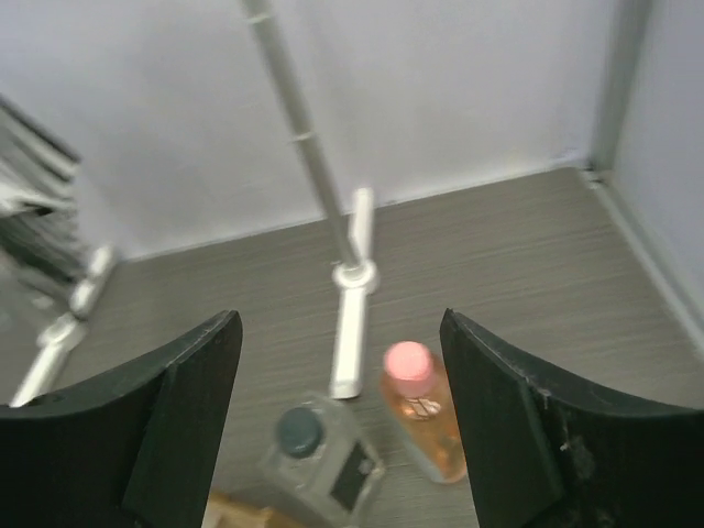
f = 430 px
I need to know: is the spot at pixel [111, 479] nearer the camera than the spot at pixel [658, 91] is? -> Yes
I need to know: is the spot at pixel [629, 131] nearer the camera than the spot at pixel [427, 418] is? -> No
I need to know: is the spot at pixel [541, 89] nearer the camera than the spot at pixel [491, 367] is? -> No
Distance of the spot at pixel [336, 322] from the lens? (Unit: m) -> Estimated at 0.591 m.
